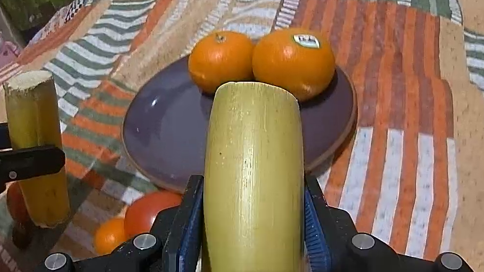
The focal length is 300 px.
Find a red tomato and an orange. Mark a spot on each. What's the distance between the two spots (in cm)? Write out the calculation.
Red tomato: at (141, 214), depth: about 16.5 cm
Orange: at (295, 58), depth: about 22.2 cm
Difference across the image: about 14.2 cm
Depth difference = 22.2 - 16.5 = 5.7 cm
Straight-line distance = sqrt(difference across the image^2 + depth difference^2) = sqrt(14.2^2 + 5.7^2) = 15.3 cm
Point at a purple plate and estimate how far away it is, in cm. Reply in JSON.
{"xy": [165, 122], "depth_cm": 25.5}
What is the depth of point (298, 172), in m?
0.10
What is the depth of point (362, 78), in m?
0.25
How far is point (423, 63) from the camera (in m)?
0.27
